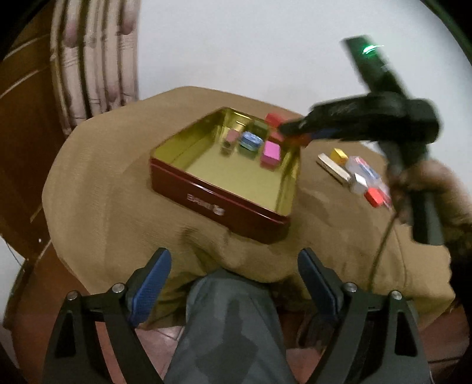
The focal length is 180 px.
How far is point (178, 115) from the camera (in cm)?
41.9
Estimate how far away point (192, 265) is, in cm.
19.3
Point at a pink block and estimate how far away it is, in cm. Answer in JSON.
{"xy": [271, 154], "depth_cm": 31.9}
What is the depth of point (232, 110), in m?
0.340
